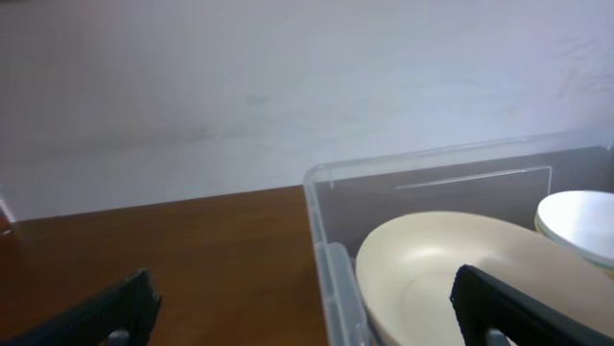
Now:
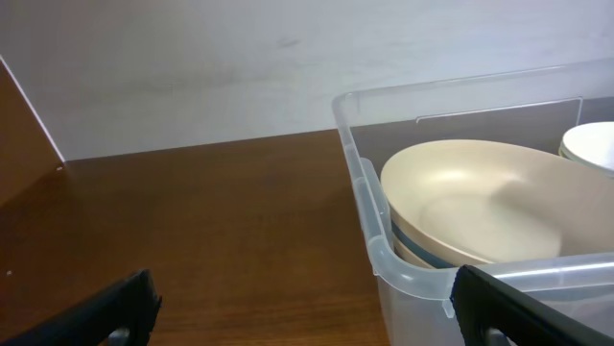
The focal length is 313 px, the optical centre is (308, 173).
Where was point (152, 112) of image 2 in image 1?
[117, 169]
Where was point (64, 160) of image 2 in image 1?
[14, 220]
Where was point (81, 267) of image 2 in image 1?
out of view
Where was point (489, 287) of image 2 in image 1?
on the gripper
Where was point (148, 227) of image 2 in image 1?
hidden
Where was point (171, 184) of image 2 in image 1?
[134, 251]
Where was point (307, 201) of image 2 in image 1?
[281, 273]
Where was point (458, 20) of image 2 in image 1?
[428, 81]
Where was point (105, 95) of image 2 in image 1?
[66, 152]
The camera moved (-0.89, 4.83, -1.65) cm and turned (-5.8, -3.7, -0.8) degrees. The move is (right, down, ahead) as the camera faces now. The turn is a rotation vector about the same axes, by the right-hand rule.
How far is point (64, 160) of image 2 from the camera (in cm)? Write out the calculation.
Match in image 1: (14, 220)
Lens distortion: small
Without the rotation = (14, 220) rotated by (5.8, 3.7, 0.8) degrees = (52, 183)
Disparity in y = 183 - 160 = 23 px
Pixels from centre = 183 - 173 = 10 px
Depth = (focal length * move down - pixels from centre * move ahead) / disparity = (313 * 4.83 - 10 * (-1.65)) / 23 = (1511.79 - (-16.5)) / 23 = 1528.29 / 23 = 66.4 cm
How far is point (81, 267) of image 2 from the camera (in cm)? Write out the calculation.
Match in image 1: out of view, so can't triangulate
Estimated depth ~ 36.3 cm
